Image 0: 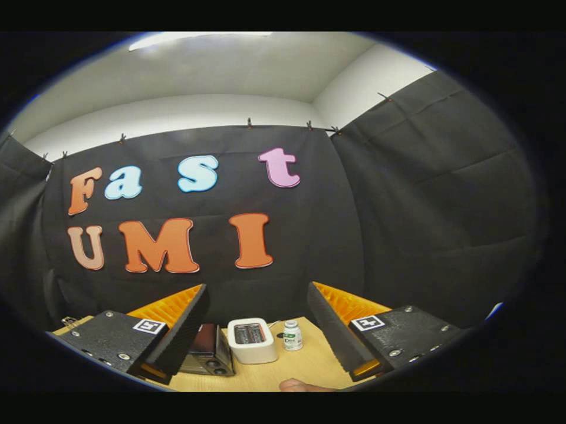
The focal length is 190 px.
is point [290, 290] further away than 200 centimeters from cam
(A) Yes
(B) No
(B) No
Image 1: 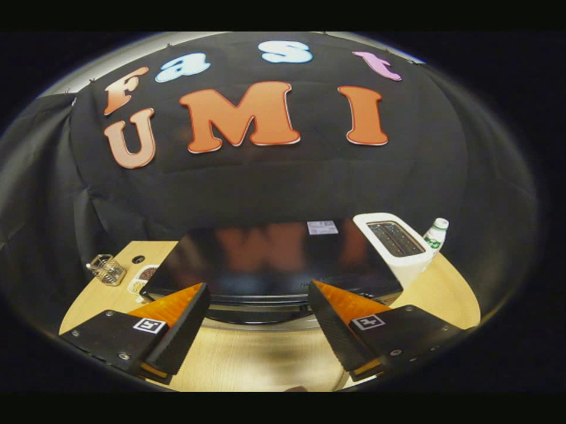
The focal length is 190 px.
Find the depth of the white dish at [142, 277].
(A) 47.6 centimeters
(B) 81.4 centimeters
(A) 47.6 centimeters
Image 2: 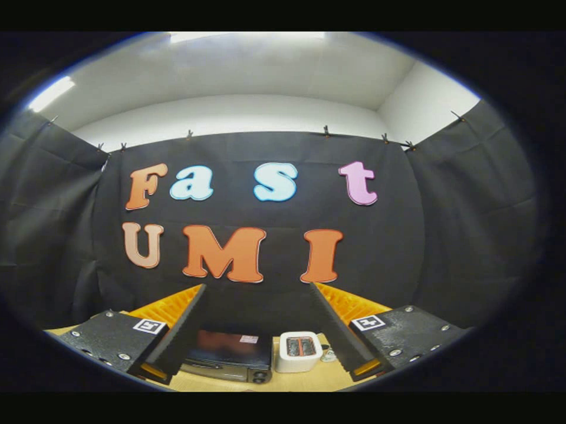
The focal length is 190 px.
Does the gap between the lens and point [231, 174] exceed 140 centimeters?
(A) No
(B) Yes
(A) No
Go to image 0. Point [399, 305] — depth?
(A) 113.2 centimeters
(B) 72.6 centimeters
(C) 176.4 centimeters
(B) 72.6 centimeters
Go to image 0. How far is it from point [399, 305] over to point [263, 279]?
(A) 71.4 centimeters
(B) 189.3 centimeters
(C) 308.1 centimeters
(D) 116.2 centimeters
(A) 71.4 centimeters
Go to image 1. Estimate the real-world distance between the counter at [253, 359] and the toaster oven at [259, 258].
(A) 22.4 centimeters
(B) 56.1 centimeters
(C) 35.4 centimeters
(A) 22.4 centimeters
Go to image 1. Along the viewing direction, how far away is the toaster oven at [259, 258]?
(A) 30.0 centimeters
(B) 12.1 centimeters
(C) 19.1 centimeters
(A) 30.0 centimeters
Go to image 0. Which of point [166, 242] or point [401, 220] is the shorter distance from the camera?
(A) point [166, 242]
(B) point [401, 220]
(A) point [166, 242]
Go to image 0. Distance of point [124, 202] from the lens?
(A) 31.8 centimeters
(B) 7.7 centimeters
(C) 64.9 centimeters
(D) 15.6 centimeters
(C) 64.9 centimeters
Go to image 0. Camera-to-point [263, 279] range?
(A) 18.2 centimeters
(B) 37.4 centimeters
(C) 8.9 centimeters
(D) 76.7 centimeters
(D) 76.7 centimeters
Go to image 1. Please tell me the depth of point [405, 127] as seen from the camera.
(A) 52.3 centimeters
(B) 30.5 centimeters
(A) 52.3 centimeters
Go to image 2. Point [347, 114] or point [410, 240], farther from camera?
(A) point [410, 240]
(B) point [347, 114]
(B) point [347, 114]
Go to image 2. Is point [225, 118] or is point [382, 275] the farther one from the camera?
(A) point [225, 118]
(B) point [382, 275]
(A) point [225, 118]
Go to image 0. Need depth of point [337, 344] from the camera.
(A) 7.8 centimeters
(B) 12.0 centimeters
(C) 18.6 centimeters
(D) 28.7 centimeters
(A) 7.8 centimeters
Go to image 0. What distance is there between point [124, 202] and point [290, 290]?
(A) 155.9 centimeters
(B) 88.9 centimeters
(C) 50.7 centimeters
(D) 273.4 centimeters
(B) 88.9 centimeters
